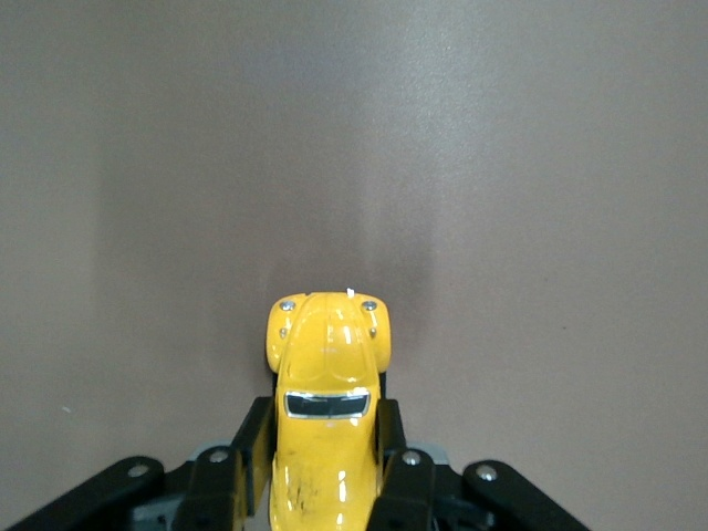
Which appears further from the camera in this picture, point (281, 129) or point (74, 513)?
point (281, 129)

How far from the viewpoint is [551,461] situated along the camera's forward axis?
0.18 m

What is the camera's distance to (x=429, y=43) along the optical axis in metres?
0.18

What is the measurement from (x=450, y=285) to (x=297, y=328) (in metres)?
0.07

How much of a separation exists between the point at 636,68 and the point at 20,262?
0.28 metres

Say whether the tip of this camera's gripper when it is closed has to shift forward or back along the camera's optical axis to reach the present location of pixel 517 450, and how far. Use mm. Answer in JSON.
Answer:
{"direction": "forward", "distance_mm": 20}

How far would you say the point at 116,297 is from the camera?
0.586 ft

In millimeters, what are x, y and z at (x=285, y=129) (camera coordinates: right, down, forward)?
(-30, -58, 181)

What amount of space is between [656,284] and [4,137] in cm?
28.6

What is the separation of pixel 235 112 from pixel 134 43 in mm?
52

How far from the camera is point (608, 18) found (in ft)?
0.61

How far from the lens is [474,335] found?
184mm

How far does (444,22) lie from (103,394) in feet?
0.70

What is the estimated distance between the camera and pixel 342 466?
0.14m

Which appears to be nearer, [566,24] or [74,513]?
[74,513]

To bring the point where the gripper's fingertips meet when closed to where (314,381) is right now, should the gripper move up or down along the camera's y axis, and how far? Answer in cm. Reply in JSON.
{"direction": "up", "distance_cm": 2.1}

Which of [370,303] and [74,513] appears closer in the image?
[74,513]

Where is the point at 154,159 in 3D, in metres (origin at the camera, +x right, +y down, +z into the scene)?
(-0.085, -0.045, 0.179)

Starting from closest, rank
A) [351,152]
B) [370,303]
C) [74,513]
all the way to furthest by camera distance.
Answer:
[74,513] → [370,303] → [351,152]

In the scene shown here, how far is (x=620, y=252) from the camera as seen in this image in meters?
0.19

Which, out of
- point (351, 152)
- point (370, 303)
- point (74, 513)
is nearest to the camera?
point (74, 513)

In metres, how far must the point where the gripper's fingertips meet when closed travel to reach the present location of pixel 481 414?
0.07

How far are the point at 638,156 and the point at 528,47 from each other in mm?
68

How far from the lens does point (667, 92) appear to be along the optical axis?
18.7cm

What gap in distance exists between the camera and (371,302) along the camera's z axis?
16.2cm

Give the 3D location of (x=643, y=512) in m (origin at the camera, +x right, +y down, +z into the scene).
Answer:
(0.125, 0.107, 0.185)

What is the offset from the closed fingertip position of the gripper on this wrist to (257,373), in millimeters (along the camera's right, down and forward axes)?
(-31, -15, 17)
